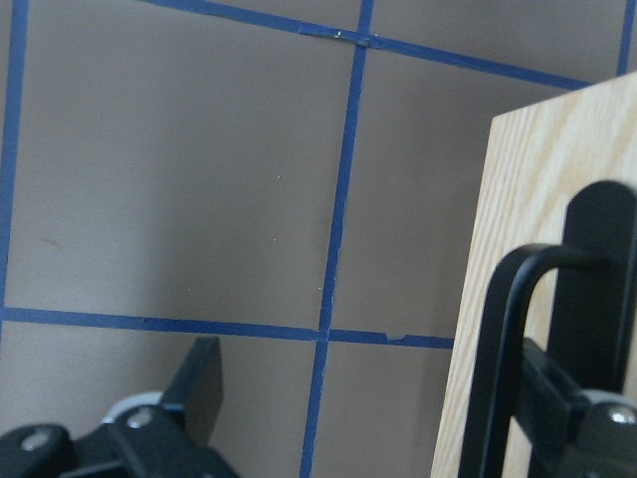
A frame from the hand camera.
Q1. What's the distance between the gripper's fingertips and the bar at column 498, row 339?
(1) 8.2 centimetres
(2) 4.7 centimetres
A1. 2

